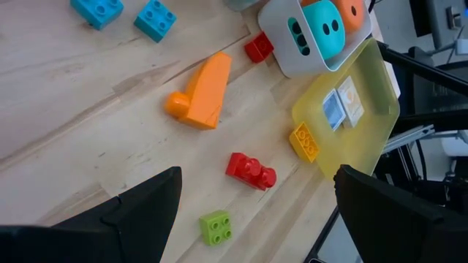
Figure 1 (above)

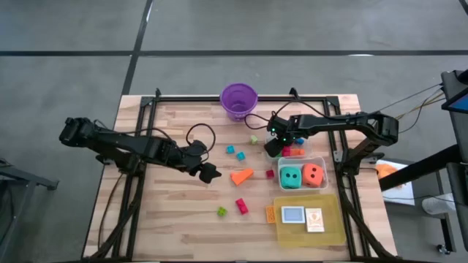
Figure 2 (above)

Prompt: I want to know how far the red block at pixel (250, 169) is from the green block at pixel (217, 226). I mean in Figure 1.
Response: That's roughly 3.1 inches.

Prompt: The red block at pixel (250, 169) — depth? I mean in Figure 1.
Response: It's 11.7 inches away.

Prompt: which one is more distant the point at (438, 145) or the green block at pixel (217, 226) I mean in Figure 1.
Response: The point at (438, 145), by depth.

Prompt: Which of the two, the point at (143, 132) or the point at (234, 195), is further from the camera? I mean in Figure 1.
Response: My answer is the point at (234, 195).

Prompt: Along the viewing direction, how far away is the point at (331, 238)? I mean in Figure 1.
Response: Roughly 17.7 inches.

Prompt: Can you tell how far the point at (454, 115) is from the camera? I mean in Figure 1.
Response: The point at (454, 115) sits about 19.6 inches away.

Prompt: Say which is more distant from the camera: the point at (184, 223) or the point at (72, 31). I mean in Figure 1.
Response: The point at (184, 223) is further away.

